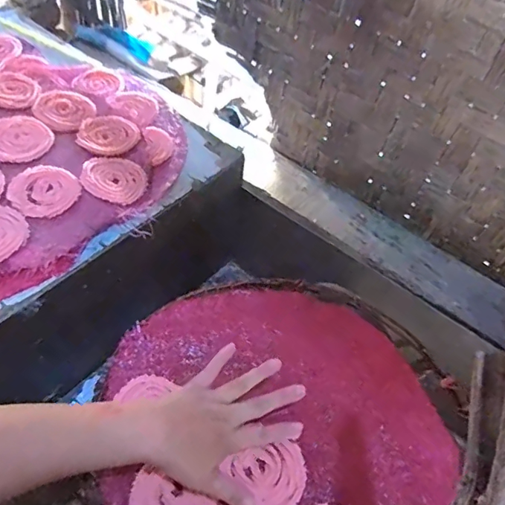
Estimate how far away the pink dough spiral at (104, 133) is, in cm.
66.4
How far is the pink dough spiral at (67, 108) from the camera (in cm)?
69.1
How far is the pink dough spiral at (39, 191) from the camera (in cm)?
58.1
